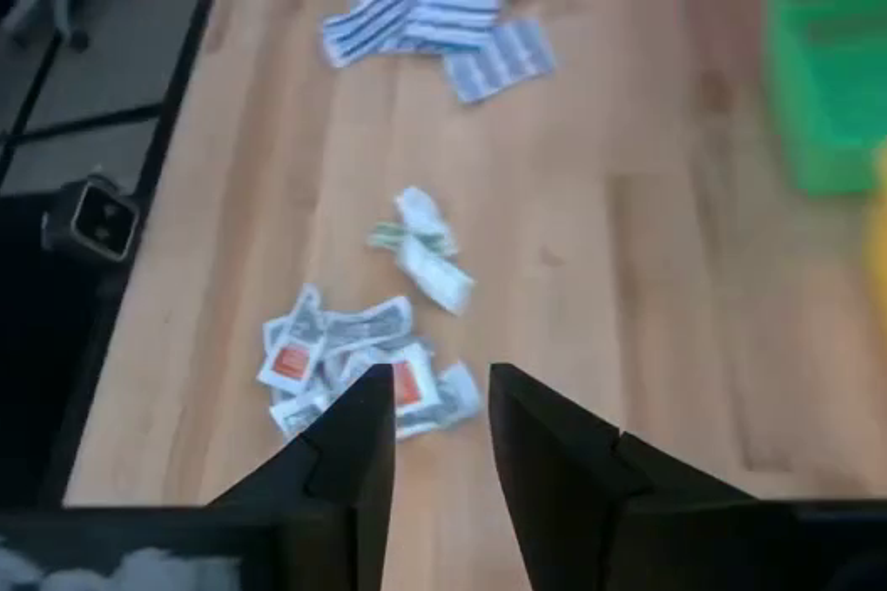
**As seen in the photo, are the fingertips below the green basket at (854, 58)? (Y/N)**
Y

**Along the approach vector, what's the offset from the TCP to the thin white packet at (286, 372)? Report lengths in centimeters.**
about 17.7 cm

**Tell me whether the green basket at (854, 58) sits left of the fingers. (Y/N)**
N

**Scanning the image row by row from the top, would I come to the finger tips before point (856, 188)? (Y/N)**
N

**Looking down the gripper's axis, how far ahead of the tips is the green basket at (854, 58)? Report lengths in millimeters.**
about 211 mm

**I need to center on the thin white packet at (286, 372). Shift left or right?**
left

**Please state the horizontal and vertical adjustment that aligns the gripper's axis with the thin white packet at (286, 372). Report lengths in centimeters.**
7.4 cm to the left, 9.0 cm down

